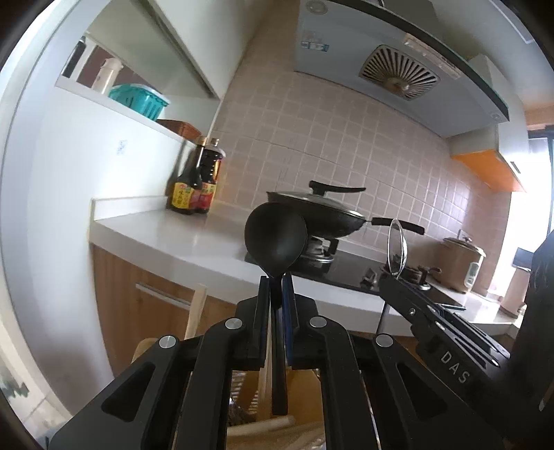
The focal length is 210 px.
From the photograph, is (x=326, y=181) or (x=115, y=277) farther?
(x=326, y=181)

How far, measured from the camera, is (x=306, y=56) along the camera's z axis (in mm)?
664

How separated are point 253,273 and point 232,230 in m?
0.291

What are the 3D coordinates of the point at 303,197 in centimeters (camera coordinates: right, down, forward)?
(6.5, -7.9, 51.9)

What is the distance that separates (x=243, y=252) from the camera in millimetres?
471

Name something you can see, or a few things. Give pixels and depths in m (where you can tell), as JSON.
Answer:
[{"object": "rice cooker", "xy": [462, 265]}, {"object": "black spoon", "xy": [275, 239], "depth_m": 0.116}, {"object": "clear spoon", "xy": [396, 248]}]

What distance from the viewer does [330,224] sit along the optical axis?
1.757 feet

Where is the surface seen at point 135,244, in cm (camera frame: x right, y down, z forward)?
(-26.1, 2.8, 33.1)

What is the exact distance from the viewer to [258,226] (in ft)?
0.384

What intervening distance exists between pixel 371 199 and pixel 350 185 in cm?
12.1

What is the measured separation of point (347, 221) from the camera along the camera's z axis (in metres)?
0.529

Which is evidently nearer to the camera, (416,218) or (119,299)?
(119,299)

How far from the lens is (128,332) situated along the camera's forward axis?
379mm

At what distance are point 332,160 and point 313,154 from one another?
0.089 meters

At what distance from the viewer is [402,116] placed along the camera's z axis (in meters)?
0.827

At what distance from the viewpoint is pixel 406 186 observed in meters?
0.885

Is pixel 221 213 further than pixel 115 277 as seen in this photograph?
Yes

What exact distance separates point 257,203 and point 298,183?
0.195 m
